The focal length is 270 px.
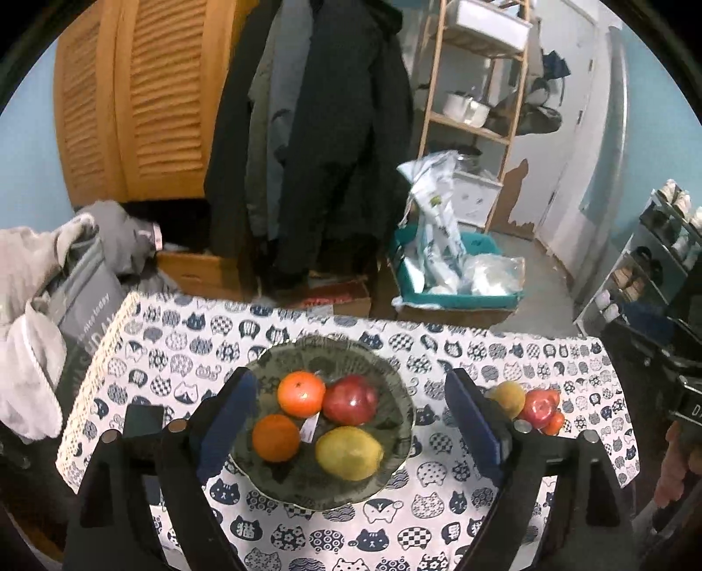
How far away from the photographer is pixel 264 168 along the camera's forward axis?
494 mm

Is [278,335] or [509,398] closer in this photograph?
[509,398]

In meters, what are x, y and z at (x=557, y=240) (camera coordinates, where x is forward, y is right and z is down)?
(1.497, 1.516, -0.406)

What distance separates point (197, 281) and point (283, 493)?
0.772 meters

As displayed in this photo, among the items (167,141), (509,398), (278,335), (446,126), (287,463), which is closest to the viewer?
(287,463)

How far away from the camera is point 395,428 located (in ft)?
1.106

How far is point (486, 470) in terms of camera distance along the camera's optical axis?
65 mm

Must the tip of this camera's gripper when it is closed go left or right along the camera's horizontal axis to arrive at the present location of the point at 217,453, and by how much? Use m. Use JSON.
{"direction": "left", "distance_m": 0.045}

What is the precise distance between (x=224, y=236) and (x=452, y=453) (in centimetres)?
64.6

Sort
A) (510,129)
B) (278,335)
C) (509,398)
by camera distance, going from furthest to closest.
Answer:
(510,129) > (278,335) > (509,398)

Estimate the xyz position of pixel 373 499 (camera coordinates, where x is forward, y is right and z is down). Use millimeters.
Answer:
(272, 31, 259)

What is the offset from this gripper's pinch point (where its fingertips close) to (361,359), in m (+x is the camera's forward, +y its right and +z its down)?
(0.274, 0.019, 0.062)

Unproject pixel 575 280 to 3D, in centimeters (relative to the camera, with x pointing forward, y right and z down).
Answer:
(127.0, 144.5, -10.5)

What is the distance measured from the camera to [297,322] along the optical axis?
17.60 inches

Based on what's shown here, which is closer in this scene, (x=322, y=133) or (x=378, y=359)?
(x=378, y=359)

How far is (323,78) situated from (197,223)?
68.6cm

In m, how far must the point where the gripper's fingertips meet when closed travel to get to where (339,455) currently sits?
0.199

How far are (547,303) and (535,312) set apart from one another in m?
0.166

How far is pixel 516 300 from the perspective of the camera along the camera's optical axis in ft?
2.033

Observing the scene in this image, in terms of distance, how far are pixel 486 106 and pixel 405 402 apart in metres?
0.849

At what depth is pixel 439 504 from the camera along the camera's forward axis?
25.0 centimetres

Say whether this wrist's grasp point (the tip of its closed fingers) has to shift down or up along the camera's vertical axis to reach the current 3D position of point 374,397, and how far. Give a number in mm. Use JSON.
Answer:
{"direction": "down", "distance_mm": 97}

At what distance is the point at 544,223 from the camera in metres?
1.583

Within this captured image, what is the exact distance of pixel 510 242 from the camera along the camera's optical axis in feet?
5.344

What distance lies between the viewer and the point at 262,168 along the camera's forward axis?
0.495 meters

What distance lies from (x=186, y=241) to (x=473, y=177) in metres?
0.963

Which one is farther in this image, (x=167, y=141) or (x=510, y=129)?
(x=510, y=129)
